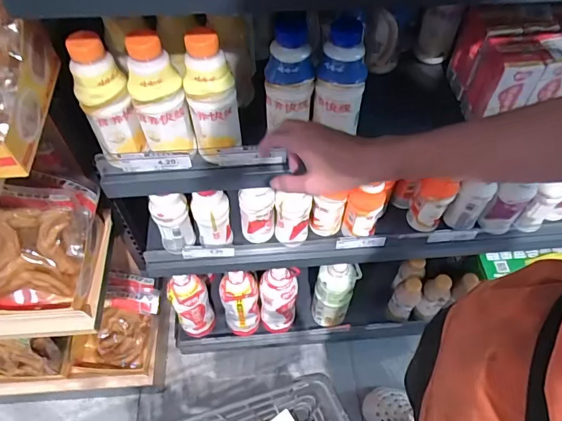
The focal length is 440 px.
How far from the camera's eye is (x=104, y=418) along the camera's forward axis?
3.958 ft

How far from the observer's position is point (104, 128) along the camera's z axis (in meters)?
0.593

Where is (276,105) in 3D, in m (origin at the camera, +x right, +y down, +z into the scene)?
(-0.006, -0.144, 0.604)

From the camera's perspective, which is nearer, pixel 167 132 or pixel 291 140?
pixel 291 140

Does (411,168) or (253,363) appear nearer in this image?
(411,168)

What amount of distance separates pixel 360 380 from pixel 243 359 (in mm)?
346

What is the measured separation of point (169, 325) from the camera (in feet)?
4.255

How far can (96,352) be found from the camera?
1.139 m

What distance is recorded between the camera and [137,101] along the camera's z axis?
56.2 cm

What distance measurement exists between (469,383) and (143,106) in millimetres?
482

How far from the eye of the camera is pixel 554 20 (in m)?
0.647

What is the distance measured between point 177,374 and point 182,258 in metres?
0.530

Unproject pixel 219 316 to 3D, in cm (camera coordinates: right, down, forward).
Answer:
(-16.8, 29.2, 120.8)

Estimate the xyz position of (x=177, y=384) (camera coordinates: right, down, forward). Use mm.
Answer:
(-292, 491, 1236)

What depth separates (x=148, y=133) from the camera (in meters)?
0.612

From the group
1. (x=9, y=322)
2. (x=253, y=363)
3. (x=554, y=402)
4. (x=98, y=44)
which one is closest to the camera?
(x=554, y=402)

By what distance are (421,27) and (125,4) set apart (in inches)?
20.10

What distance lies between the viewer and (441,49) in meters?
0.768

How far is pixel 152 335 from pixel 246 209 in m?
0.526

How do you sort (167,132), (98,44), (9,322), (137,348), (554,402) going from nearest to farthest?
(554,402)
(98,44)
(167,132)
(9,322)
(137,348)

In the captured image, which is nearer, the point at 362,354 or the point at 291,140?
the point at 291,140

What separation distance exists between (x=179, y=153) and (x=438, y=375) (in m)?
0.440

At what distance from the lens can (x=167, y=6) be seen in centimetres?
44.6
